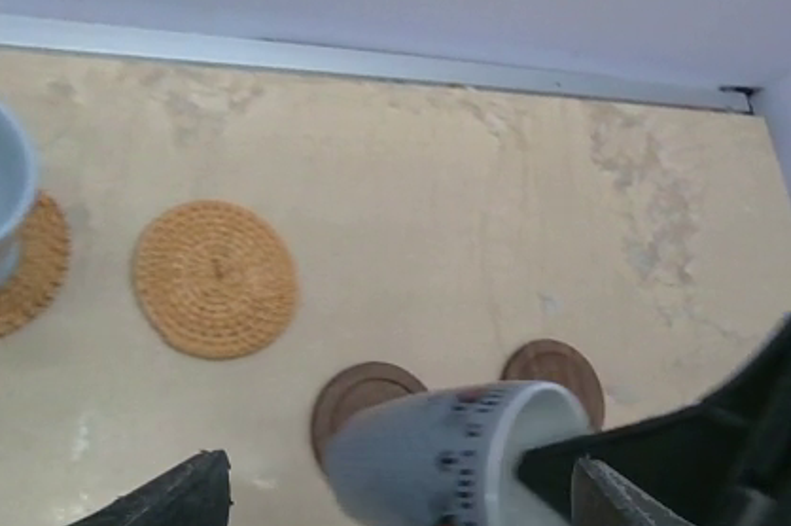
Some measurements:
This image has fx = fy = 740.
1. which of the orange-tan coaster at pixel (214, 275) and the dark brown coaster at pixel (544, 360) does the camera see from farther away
dark brown coaster
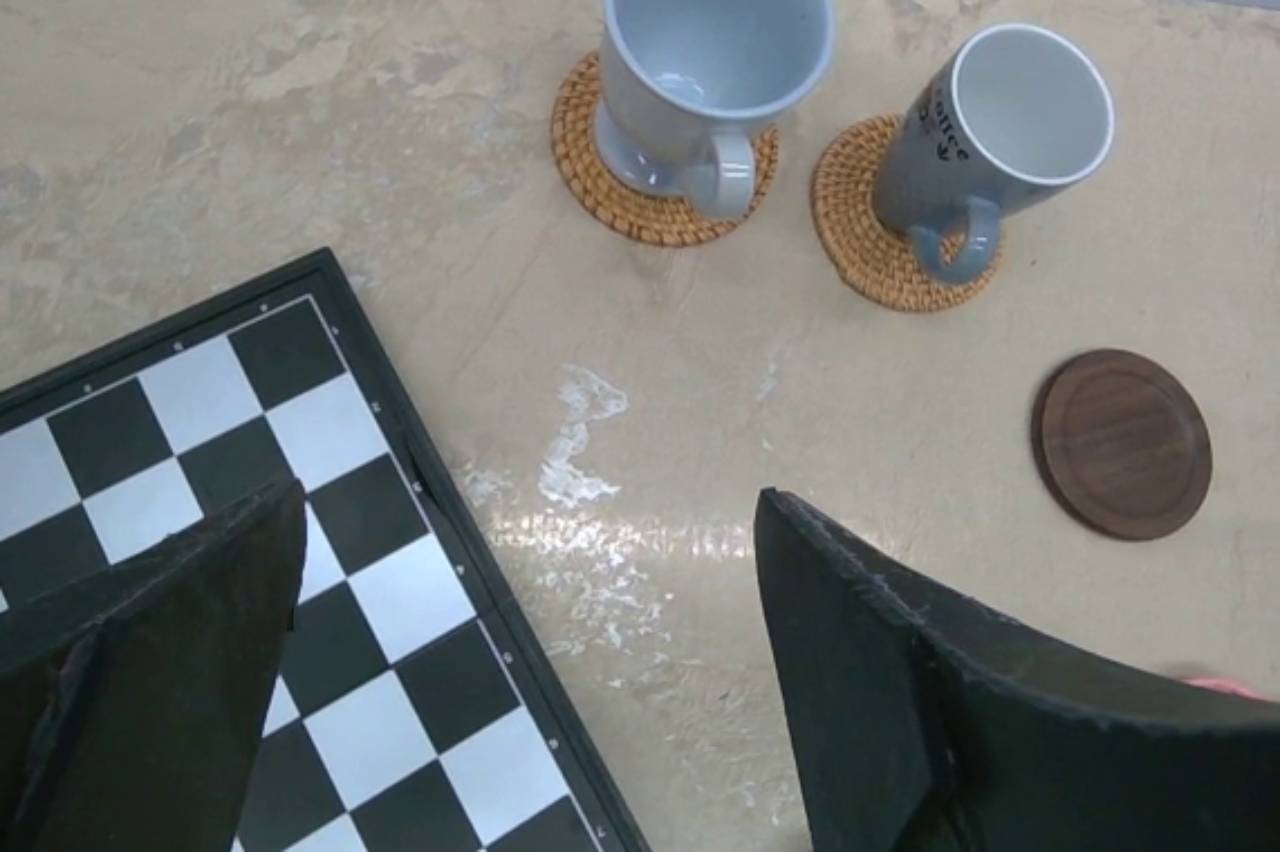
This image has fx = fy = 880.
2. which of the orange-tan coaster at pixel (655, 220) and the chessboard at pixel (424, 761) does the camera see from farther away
orange-tan coaster
